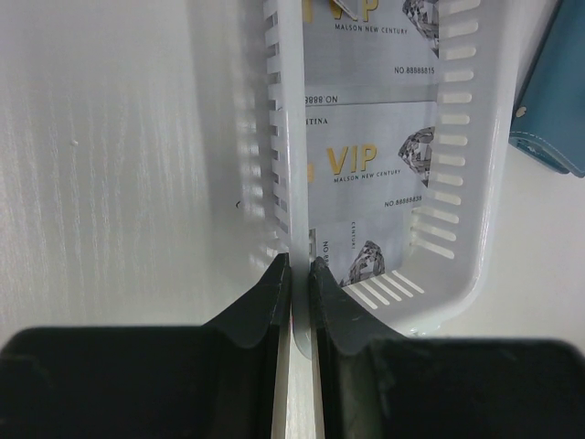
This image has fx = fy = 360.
What depth does the camera see the surface at (339,25) at? No need to be exact. Answer in a sentence.
From the look of it, the surface at (339,25) is 14cm from the camera.
How far from the camera would you say the surface at (257,230) is? No need to be exact. Tell me briefly.
The surface at (257,230) appears at a camera distance of 16cm.
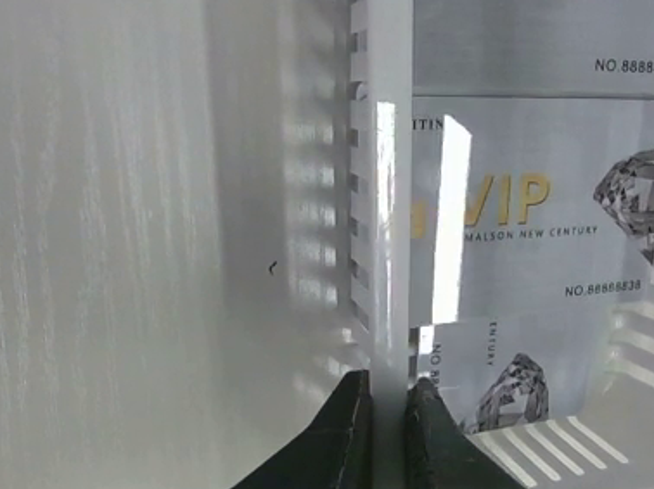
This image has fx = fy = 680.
What depth does the camera see the surface at (160,479) at? No need to be exact. Answer in a sentence.
From the look of it, the surface at (160,479) is 15cm from the camera.
How far from the camera would you say the surface at (173,178) is? No need to be exact. Tell me briefly.
The surface at (173,178) appears at a camera distance of 14cm.
